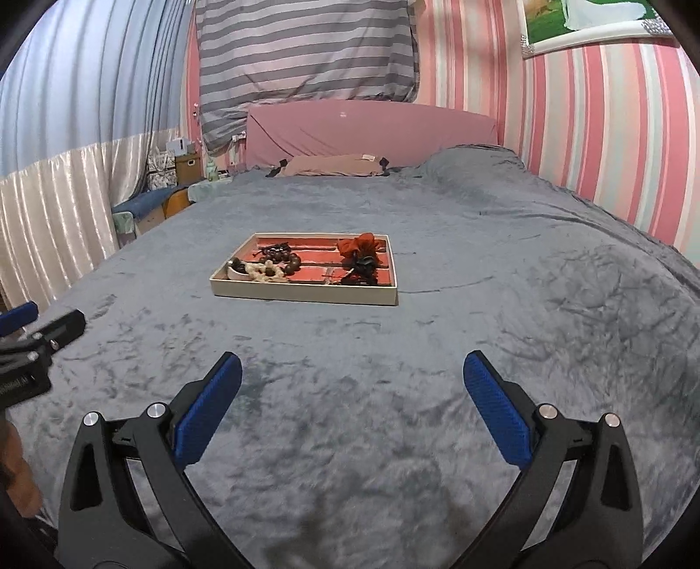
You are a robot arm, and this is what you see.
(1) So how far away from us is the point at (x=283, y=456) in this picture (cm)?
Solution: About 21.5 centimeters.
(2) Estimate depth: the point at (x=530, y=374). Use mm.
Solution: About 293 millimeters.
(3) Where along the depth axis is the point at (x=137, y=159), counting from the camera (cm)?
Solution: About 146.0 centimeters.
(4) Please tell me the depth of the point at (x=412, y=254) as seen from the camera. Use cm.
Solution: About 62.1 centimeters.
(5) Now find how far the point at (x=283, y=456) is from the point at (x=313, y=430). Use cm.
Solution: About 4.3 centimeters.
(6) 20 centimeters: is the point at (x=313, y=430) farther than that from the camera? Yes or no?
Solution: Yes.
